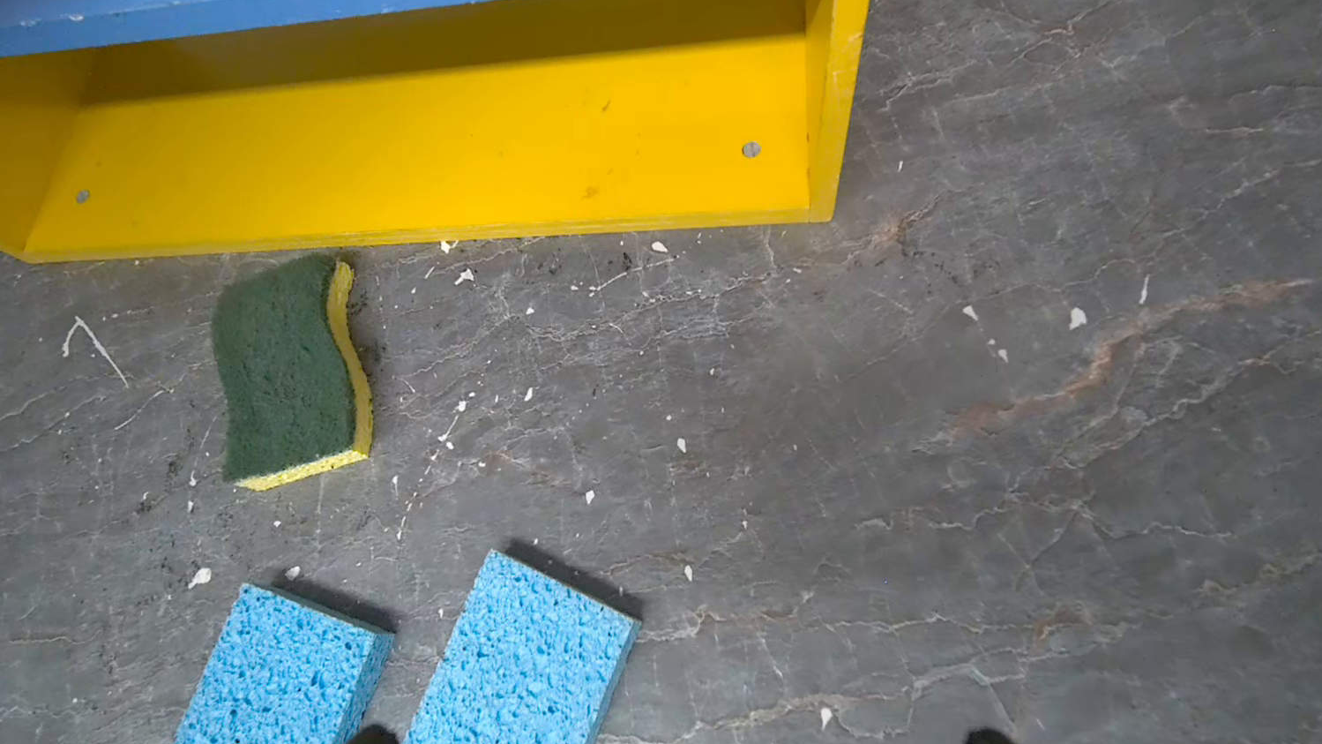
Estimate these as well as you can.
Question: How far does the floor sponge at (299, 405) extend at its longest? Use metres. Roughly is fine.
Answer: 0.11 meters.

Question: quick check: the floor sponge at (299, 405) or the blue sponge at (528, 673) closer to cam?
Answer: The blue sponge.

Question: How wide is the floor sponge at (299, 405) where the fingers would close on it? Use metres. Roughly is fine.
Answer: 0.08 meters.

